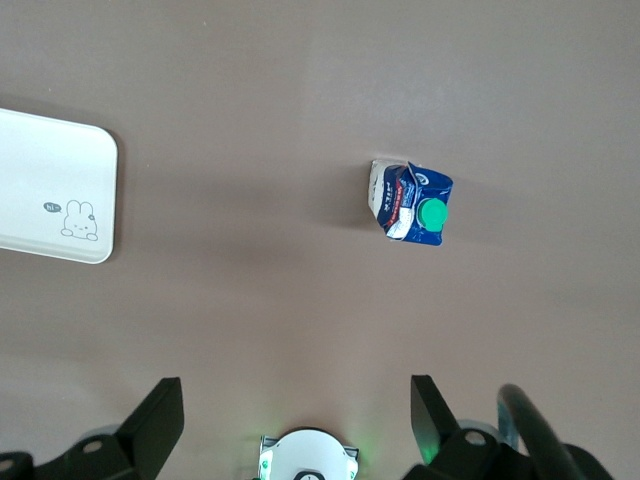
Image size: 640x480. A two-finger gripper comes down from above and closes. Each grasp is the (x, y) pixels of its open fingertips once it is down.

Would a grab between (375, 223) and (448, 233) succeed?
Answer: Yes

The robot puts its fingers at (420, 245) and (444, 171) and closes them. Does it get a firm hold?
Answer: Yes

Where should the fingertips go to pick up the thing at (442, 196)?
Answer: [[419, 246], [444, 170]]

